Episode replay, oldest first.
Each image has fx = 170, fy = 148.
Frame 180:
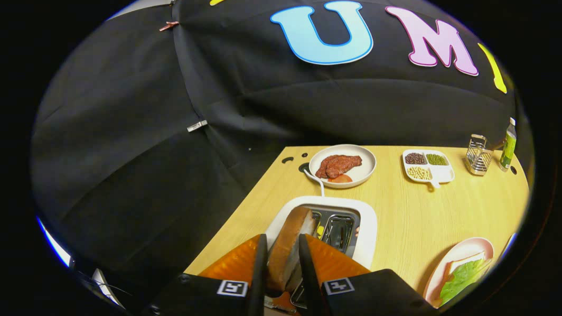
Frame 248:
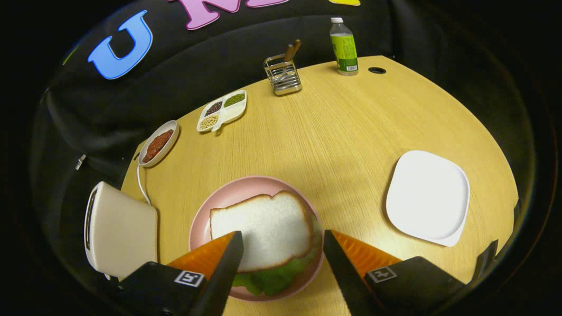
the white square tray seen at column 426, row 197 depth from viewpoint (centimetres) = 16.5
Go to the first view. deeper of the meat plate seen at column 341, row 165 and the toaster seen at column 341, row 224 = meat plate
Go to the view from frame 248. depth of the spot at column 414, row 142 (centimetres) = 23.9
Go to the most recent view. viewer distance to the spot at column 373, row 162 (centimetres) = 24.3
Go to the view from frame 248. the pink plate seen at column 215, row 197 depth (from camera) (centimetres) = 25.5
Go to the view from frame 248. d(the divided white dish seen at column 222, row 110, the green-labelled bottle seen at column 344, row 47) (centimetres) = 39.7
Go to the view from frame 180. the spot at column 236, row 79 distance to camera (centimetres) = 63.6
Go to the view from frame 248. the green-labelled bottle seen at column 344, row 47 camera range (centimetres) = 34.2
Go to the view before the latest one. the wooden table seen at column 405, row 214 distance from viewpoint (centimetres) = 28.1
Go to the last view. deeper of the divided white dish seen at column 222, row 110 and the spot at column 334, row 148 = divided white dish seen at column 222, row 110
